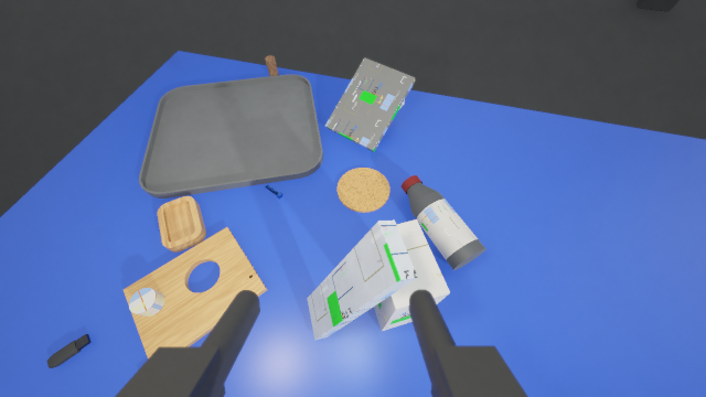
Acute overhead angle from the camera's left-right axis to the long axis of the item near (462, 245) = 62°
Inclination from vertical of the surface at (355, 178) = 90°
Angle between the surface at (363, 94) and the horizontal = 28°
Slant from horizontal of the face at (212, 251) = 0°
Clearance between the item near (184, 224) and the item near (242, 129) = 1.3 cm
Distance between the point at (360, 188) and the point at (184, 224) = 26.8 cm
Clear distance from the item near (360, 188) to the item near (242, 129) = 4.4 cm
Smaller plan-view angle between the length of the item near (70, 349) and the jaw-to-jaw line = 41°
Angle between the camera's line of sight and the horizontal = 58°
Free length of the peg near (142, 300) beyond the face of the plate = 2.0 cm
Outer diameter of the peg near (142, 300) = 3.0 cm
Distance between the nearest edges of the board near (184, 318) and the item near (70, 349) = 5.0 cm
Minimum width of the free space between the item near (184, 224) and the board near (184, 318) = 0.6 cm
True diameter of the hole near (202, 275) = 4.5 cm
